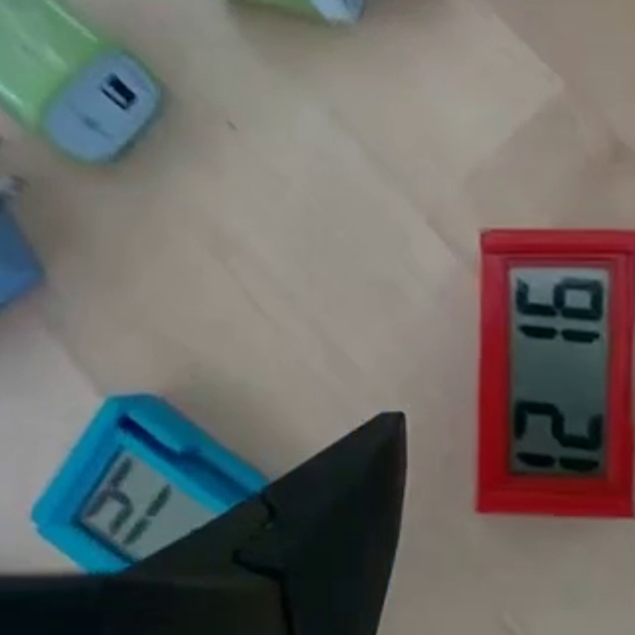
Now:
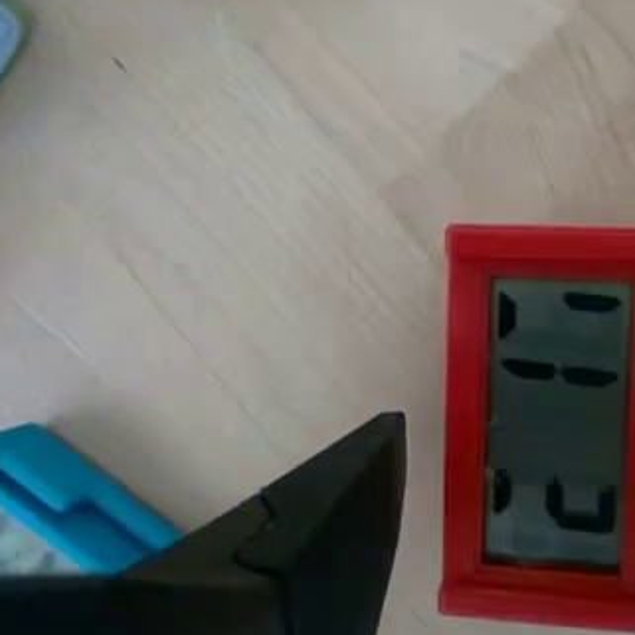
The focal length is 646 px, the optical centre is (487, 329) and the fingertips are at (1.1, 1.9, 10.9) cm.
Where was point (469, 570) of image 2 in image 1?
[497, 479]
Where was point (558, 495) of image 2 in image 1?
[560, 423]
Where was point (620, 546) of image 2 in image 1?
[605, 457]
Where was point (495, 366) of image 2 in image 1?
[514, 330]
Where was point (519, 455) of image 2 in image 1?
[531, 395]
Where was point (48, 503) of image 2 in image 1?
[169, 447]
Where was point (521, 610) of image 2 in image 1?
[535, 506]
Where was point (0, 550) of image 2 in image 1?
[126, 486]
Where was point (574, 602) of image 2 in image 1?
[573, 498]
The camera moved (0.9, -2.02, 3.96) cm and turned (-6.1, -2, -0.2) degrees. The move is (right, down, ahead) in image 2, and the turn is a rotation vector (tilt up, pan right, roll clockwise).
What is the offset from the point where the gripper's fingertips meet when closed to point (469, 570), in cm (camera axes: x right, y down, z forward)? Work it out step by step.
In image 1: (497, 479)
Lens distortion: small
Corrected for the turn = (497, 479) rotated by (6.1, 2, 0.2) degrees = (519, 408)
Parallax in y = 408 - 570 = -162 px
Pixels from centre = 408 - 329 = 79 px
Depth = (focal length * move down - pixels from centre * move ahead) / parallax = (646 * (-2.02) - 79 * 3.96) / (-162) = (-1304.92 - 312.84) / (-162) = -1617.76 / (-162) = 10.0 cm
Right of the camera = (x - centre x) * depth / focal length = (469 - 487) * 10.0 / 646 = -0.3 cm
Down from the camera = (y - centre y) * depth / focal length = (570 - 329) * 10.0 / 646 = 3.7 cm
Offset = (right, down, depth) - fingertips = (-0.3, 3.7, 10.0) - (1.1, 1.9, 10.9) = (-1.4, 1.8, -0.9) cm
Between the fingers? maybe
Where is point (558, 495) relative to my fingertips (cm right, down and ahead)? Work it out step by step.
In image 1: (560, 423)
Lens distortion: small
Corrected for the turn = (560, 423) rotated by (6.1, 2, 0.2) degrees = (582, 354)
Parallax in y = 354 - 495 = -141 px
Pixels from centre = 354 - 329 = 25 px
Depth = (focal length * move down - pixels from centre * move ahead) / parallax = (646 * (-2.02) - 25 * 3.96) / (-141) = (-1304.92 - 99) / (-141) = -1403.92 / (-141) = 10.0 cm
Right of the camera = (x - centre x) * depth / focal length = (558 - 487) * 10.0 / 646 = 1.1 cm
Down from the camera = (y - centre y) * depth / focal length = (495 - 329) * 10.0 / 646 = 2.6 cm
Offset = (right, down, depth) - fingertips = (1.1, 2.6, 10.0) - (1.1, 1.9, 10.9) = (0.0, 0.7, -0.9) cm
Between the fingers? yes
